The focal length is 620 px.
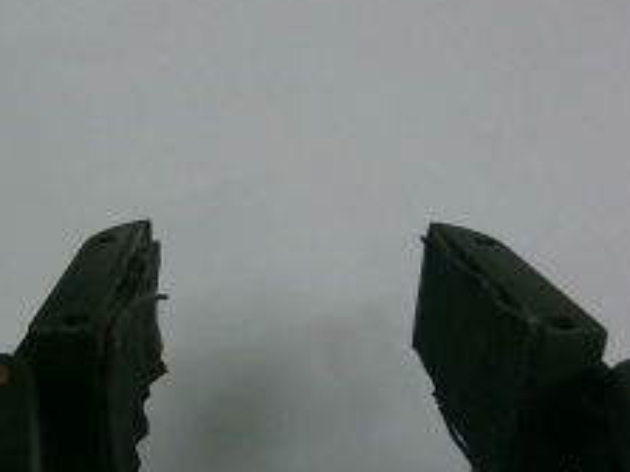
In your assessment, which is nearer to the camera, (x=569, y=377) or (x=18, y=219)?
(x=569, y=377)

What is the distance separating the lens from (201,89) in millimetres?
218

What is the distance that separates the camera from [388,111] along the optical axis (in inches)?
8.63

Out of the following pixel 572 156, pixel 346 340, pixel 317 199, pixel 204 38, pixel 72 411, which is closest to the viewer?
pixel 72 411

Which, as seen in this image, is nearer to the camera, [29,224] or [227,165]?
[29,224]

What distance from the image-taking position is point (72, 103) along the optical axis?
8.23 inches

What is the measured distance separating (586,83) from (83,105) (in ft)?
0.59

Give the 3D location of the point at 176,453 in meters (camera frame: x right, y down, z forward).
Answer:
(-0.033, 0.052, 0.142)

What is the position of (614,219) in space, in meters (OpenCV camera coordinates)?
(0.089, -0.005, 0.199)

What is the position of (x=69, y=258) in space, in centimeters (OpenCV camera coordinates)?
(-7.2, 0.7, 17.1)

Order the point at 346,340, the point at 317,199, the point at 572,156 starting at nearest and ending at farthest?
1. the point at 346,340
2. the point at 317,199
3. the point at 572,156

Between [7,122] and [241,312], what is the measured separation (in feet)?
0.36

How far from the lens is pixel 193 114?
0.21 metres

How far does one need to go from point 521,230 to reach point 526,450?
0.12 m

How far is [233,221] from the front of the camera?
0.18m

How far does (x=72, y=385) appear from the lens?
0.07 metres

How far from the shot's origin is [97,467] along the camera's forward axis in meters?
0.07

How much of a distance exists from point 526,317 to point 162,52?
0.19 meters

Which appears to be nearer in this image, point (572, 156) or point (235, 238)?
point (235, 238)

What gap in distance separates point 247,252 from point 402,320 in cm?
4.7

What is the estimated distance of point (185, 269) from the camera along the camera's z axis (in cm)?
17.2

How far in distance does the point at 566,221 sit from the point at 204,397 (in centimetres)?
12.1

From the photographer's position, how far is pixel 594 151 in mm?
216
